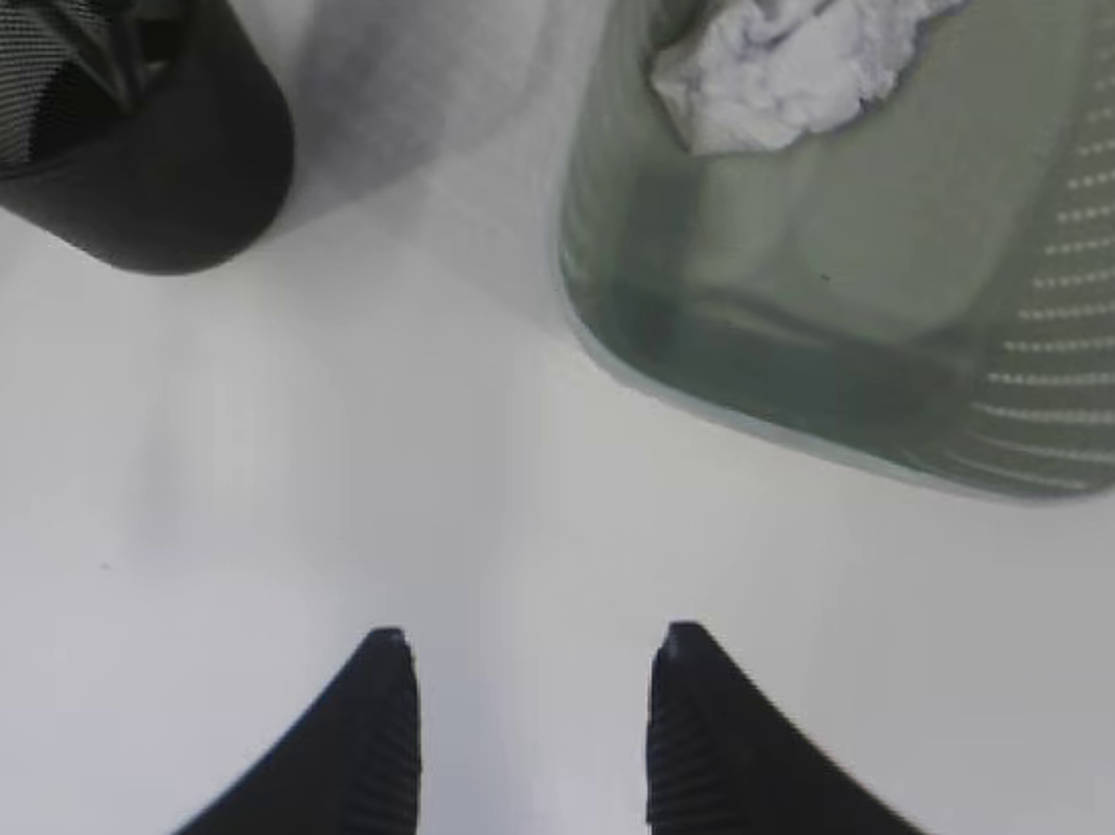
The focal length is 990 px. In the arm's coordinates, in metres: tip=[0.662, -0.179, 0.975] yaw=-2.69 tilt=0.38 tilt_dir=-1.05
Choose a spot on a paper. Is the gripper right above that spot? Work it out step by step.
Paper: pixel (796, 61)
Where the gripper would land: (530, 499)
Offset right in the picture ~ 0.075 m
Offset up in the picture ~ 0.125 m
Picture right, in the arm's axes = (cos(yaw), sin(yaw)) = (cos(-2.69), sin(-2.69)) = (-0.900, -0.436)
Picture up, in the arm's axes = (-sin(yaw), cos(yaw)) = (0.436, -0.900)
Move = offset right * picture right + offset up * picture up = 0.075 * (-0.900, -0.436) + 0.125 * (0.436, -0.900) = (-0.013, -0.145) m
New position = tip + move = (0.662, -0.179) + (-0.013, -0.145) = (0.649, -0.324) m
Distance to move = sqrt((-0.013)**2 + (-0.145)**2) = 0.146 m
Lined up (within 0.02 m)? 0.146 >= 0.02, so no
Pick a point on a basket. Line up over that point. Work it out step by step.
Basket: pixel (856, 304)
Where the gripper would land: (530, 499)
Offset right in the picture ~ 0.102 m
Offset up in the picture ~ 0.061 m
Picture right, in the arm's axes = (cos(yaw), sin(yaw)) = (cos(-2.69), sin(-2.69)) = (-0.900, -0.436)
Picture up, in the arm's axes = (-sin(yaw), cos(yaw)) = (0.436, -0.900)
Move = offset right * picture right + offset up * picture up = 0.102 * (-0.900, -0.436) + 0.061 * (0.436, -0.900) = (-0.065, -0.099) m
New position = tip + move = (0.662, -0.179) + (-0.065, -0.099) = (0.597, -0.278) m
Distance to move = sqrt((-0.065)**2 + (-0.099)**2) = 0.118 m
Already lined up (within 0.02 m)? 0.118 >= 0.02, so no
